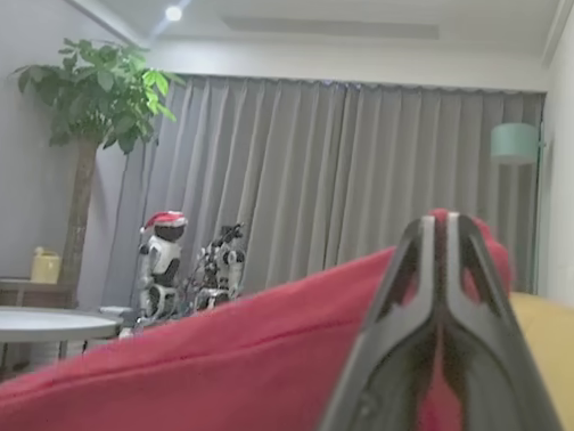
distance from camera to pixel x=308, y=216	158.9 in.
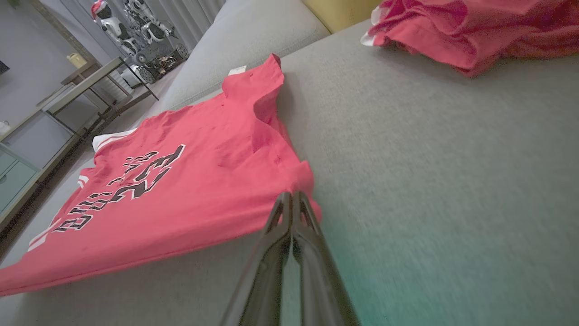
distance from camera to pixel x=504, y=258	4.4 in.
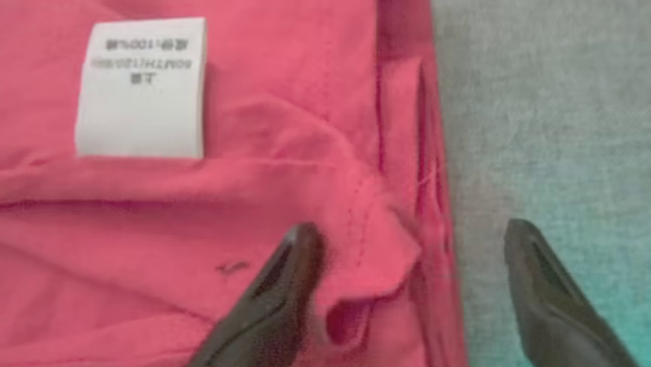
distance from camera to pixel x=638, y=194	3.7 in.
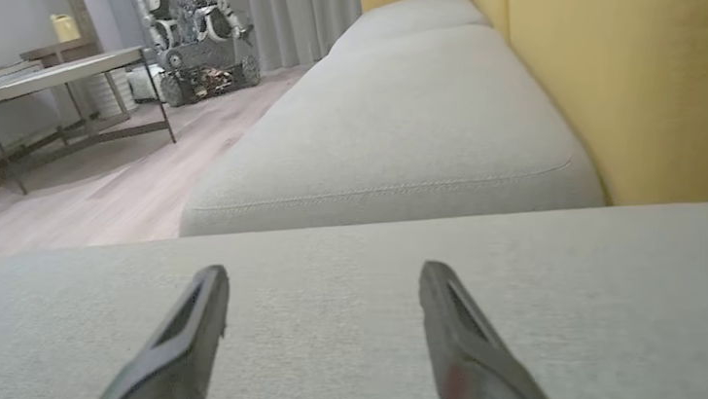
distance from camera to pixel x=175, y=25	137.1 in.
